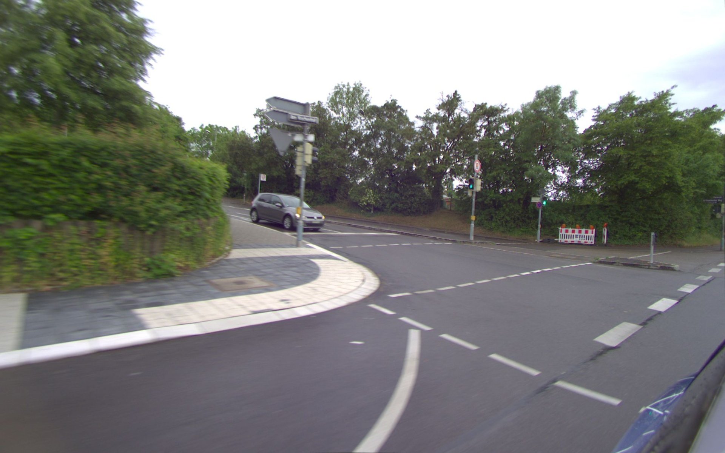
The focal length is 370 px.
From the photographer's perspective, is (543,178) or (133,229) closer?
(133,229)

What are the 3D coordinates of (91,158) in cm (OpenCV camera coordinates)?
(-442, -102, 623)

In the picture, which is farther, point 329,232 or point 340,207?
point 340,207

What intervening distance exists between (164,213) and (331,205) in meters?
28.8

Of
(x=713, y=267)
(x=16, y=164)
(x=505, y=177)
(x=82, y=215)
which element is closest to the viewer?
(x=16, y=164)

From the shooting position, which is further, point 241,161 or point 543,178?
point 241,161

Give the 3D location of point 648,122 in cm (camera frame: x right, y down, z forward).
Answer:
(1882, -619, 2429)

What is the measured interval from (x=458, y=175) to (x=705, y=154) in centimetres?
1756

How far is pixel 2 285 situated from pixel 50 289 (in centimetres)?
57

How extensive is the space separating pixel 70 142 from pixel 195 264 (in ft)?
9.45

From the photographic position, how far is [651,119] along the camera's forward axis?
2383 cm

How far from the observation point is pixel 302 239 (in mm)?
12652

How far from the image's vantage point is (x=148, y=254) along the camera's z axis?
6767mm

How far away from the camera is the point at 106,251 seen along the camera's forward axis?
620 centimetres

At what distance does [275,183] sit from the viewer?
37.4 meters

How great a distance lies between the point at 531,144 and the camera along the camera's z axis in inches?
991

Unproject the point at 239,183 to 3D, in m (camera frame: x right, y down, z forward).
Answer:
(-13.90, -4.37, 44.04)

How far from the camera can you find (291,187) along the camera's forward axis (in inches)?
1551

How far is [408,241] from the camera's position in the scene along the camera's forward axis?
49.9 feet

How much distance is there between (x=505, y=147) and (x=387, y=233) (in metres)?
14.0

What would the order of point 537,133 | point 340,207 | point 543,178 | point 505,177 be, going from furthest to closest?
point 340,207 > point 537,133 > point 505,177 > point 543,178

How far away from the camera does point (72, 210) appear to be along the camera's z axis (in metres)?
6.13

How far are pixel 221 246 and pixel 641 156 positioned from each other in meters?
26.0
